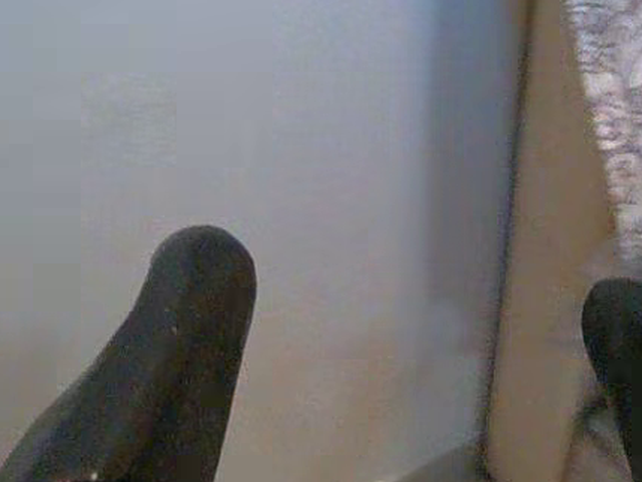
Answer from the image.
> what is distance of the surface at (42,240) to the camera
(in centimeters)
About 44.2 cm
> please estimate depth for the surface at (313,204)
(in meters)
About 0.532 m
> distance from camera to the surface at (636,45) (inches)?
About 15.6 in
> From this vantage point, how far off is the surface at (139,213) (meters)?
About 0.465 m
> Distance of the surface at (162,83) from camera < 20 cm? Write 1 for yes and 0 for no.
0
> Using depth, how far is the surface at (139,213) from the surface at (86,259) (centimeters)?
About 5.1 cm
